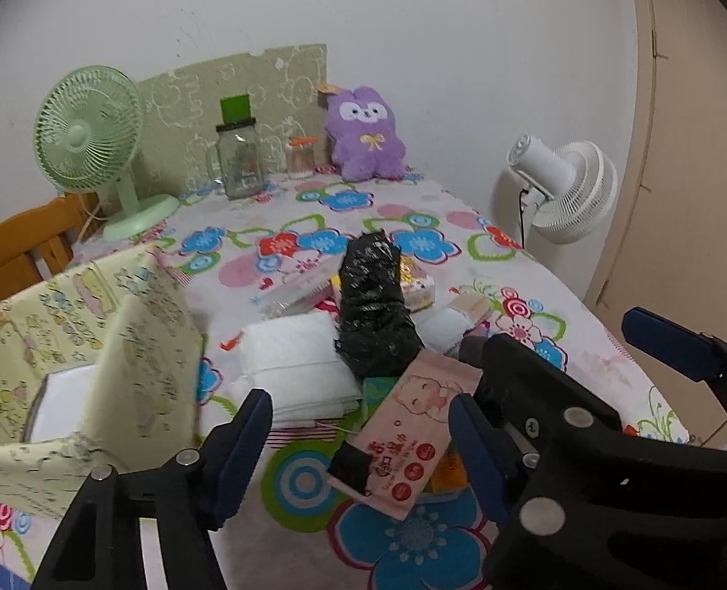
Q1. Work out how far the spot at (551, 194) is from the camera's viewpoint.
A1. ~25.4 inches

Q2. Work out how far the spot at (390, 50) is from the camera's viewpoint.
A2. ~21.3 inches

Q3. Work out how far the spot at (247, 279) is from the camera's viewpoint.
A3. ~12.4 inches

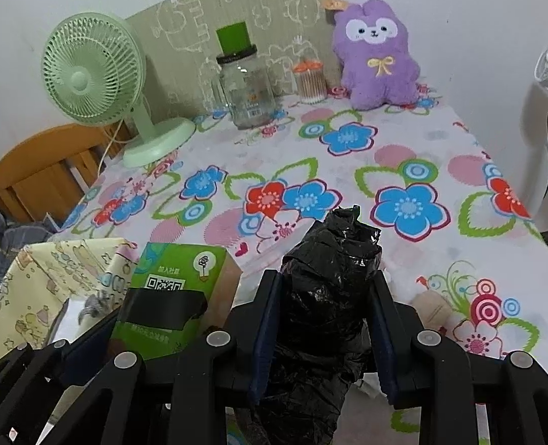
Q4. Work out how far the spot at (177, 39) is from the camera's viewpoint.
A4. ~22.5 inches

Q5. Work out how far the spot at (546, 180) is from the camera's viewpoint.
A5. ~20.2 inches

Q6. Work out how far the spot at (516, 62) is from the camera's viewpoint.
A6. ~18.8 inches

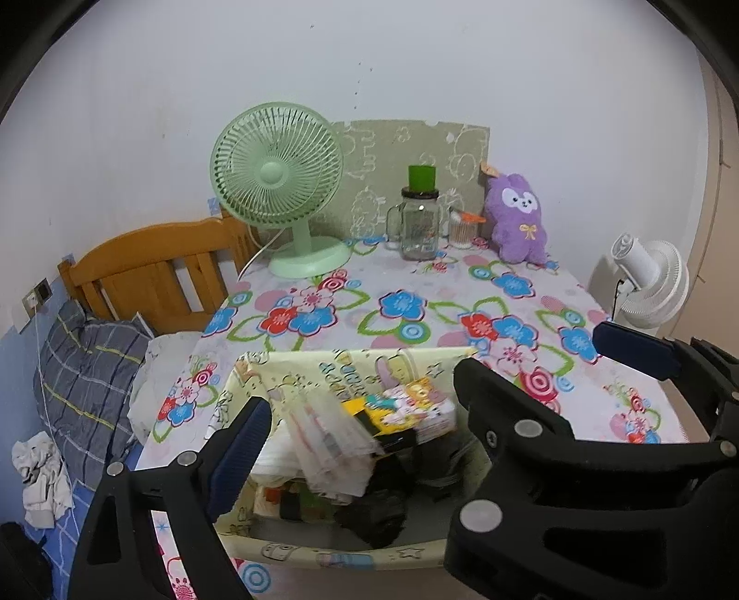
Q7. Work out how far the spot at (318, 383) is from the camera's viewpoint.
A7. ~9.1 inches

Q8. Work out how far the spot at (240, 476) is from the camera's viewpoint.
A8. ~3.1 inches

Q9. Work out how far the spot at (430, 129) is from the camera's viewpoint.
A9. ~20.3 inches

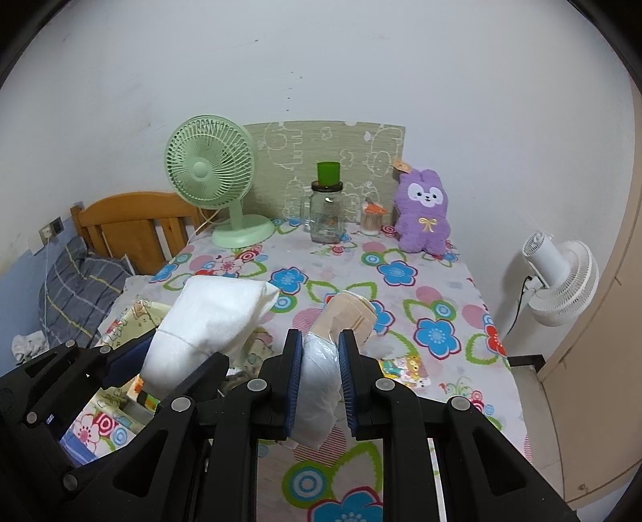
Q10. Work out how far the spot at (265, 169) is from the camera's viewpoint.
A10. ~25.5 inches

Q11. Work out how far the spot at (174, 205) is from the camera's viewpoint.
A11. ~27.7 inches

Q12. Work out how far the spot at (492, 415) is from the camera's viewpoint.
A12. ~8.9 inches

